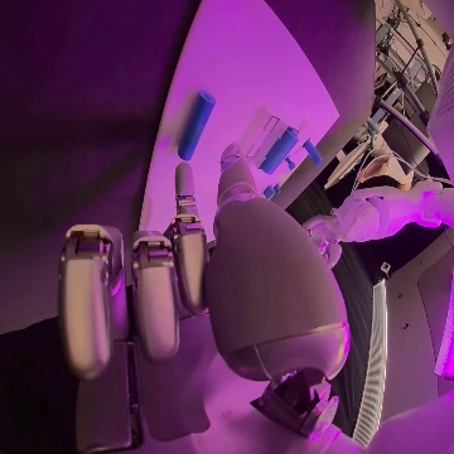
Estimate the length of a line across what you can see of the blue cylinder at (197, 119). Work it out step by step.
True span ≈ 4.8 cm
Opposite edges: (181, 158), (208, 94)
Span in the image = √((208 − 181)² + (158 − 94)²) = 69 px
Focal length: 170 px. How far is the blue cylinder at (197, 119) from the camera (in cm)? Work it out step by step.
Depth = focal length × true span ÷ span in the image = 170 × 4.8 ÷ 69 = 11.8 cm
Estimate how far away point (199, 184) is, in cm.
21.4
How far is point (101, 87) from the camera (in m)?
0.078
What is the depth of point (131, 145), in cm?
12.2
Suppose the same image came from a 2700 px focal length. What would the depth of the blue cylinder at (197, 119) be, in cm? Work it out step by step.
Depth = focal length × true span ÷ span in the image = 2700 × 4.8 ÷ 69 = 187.8 cm
